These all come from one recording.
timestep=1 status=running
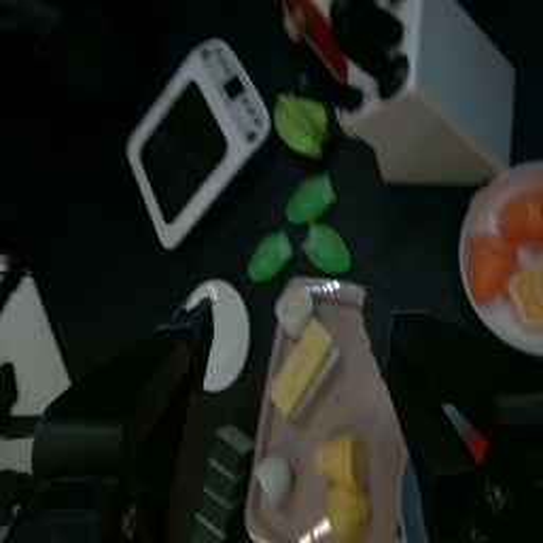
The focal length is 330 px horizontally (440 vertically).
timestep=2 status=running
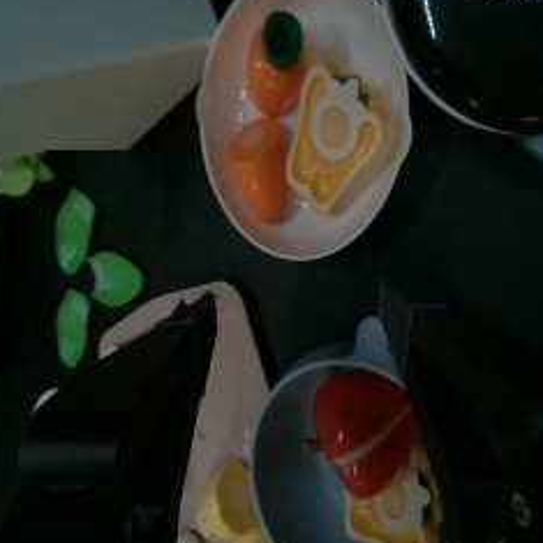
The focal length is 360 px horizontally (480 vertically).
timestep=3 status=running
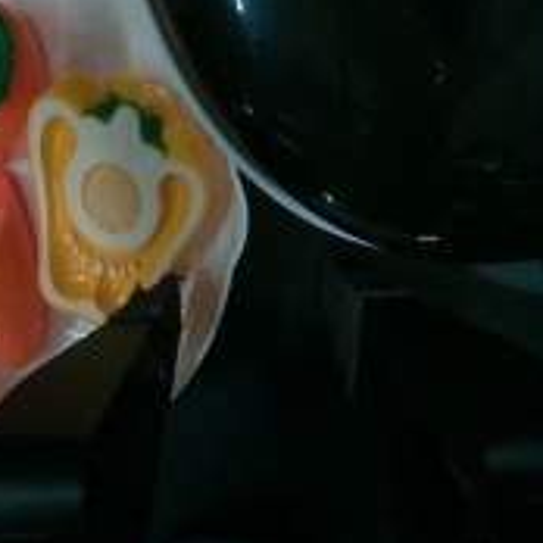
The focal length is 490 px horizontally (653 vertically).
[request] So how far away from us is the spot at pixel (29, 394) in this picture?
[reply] around 0.081 m
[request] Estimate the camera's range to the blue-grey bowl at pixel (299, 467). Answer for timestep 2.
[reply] around 0.236 m
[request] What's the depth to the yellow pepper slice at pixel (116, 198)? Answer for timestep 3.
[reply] around 0.120 m
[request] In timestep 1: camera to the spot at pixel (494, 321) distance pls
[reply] around 0.286 m
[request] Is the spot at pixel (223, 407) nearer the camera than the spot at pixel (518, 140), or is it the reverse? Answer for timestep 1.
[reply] the spot at pixel (518, 140)
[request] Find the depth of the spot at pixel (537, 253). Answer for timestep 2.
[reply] around 0.170 m
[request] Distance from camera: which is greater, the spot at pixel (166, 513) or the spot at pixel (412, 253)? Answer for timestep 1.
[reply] the spot at pixel (412, 253)
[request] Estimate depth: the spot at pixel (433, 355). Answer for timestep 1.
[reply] around 0.093 m
